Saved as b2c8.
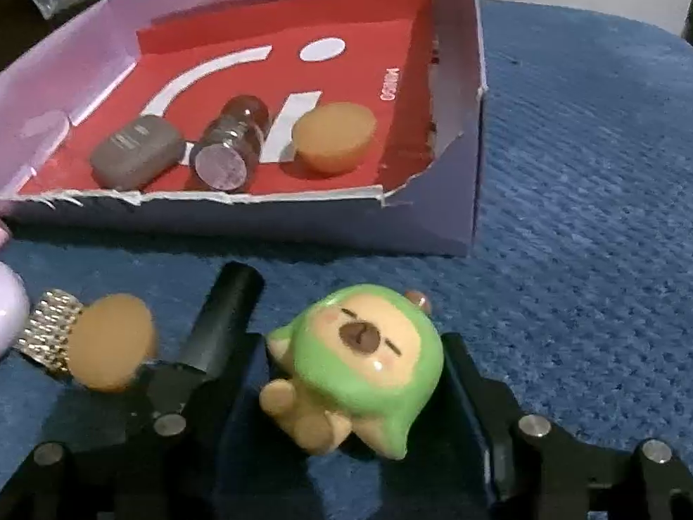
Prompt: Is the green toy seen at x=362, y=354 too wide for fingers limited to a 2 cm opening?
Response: Yep.

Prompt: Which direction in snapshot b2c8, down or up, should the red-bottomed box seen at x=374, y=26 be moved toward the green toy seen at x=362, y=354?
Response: Down.

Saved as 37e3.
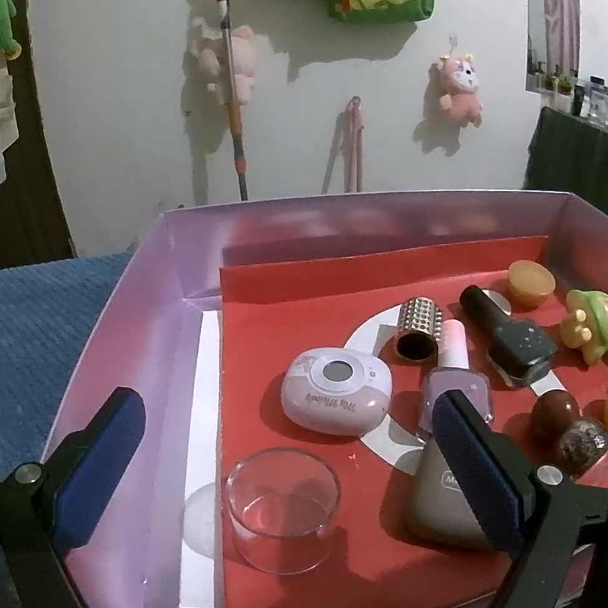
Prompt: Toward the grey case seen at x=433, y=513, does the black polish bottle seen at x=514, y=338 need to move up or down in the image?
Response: Down.

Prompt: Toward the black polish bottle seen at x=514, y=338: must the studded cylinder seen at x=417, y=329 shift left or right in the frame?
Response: Right.

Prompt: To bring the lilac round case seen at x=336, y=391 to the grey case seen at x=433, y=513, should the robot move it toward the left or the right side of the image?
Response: Right.

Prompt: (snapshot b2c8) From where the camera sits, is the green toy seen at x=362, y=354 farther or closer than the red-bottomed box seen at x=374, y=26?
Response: Closer.

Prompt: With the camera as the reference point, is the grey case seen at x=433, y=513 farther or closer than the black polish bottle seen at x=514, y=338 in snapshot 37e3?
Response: Closer.

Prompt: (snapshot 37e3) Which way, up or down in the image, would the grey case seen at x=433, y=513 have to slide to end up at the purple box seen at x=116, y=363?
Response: Up.

